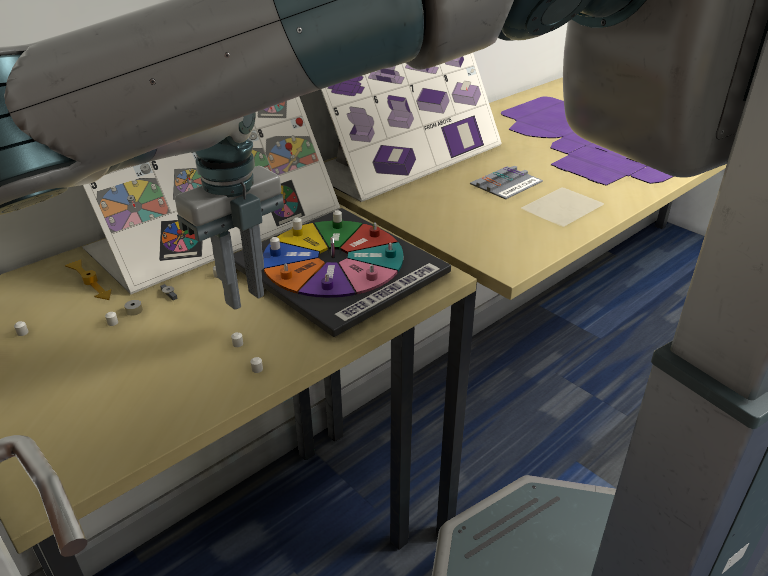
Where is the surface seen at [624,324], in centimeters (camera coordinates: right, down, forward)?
(82.0, 12.4, 229.2)

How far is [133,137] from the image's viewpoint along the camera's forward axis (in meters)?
0.47

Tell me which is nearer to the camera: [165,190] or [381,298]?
[381,298]

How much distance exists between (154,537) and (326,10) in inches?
58.40

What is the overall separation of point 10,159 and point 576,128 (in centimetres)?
53.4

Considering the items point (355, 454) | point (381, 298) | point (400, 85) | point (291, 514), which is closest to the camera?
point (381, 298)

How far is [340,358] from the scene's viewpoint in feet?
3.06

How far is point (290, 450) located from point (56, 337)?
3.176 ft

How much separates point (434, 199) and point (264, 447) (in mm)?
839

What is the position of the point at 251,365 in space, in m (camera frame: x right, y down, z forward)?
(-0.177, 0.103, 0.897)

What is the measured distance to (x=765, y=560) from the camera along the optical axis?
155.6cm

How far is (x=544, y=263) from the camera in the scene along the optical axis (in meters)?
1.12

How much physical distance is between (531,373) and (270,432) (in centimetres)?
83.3

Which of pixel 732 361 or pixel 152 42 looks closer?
pixel 152 42

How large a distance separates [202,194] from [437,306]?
1.327 ft

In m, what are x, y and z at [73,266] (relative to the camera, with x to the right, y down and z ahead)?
(-0.515, -0.036, 1.114)

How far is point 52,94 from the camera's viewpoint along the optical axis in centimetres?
43.4

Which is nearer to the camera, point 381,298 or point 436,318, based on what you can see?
point 381,298

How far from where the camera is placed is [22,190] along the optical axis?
1.464 ft

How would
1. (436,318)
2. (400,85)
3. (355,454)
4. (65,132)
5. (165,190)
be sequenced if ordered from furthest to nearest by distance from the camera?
1. (436,318)
2. (355,454)
3. (400,85)
4. (165,190)
5. (65,132)

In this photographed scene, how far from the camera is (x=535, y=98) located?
1.80 metres

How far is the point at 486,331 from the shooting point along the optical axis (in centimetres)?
226.2

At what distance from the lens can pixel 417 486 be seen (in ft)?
5.68
